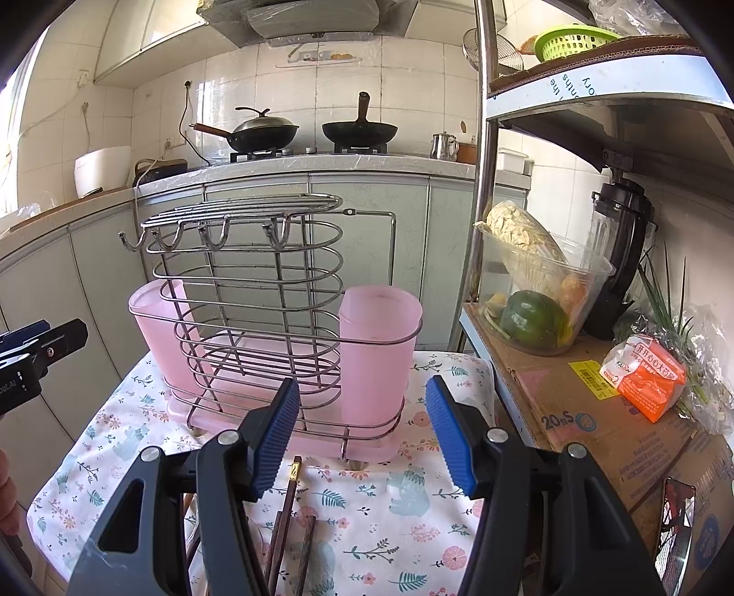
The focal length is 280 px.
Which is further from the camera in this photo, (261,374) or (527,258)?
(527,258)

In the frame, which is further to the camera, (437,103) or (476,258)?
(437,103)

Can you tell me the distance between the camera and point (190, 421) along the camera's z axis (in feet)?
0.82

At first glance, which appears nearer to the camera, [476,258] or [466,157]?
[476,258]

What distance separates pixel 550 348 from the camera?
1.172 ft

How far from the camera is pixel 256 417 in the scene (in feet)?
0.28

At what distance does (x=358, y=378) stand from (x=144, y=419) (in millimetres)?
301

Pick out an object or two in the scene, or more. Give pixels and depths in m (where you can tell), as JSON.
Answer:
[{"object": "blender", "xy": [620, 257]}, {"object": "cardboard sheet", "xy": [597, 413], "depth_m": 0.249}, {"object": "orange packet", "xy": [642, 376]}, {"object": "floral cloth", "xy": [413, 504], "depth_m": 0.215}, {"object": "rack", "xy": [257, 298]}]

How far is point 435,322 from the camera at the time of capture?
3.640 ft

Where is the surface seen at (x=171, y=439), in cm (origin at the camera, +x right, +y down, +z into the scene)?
(-22.8, 15.0, 24.9)

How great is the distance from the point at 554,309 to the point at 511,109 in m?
0.30

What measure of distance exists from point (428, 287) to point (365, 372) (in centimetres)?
87.4

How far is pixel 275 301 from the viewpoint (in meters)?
1.04

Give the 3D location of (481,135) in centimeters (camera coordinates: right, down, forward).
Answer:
(20.1, -30.7, 39.1)

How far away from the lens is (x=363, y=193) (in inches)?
34.00

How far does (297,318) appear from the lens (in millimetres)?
1089

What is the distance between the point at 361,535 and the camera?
0.616 ft

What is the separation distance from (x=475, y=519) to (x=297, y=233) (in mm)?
923
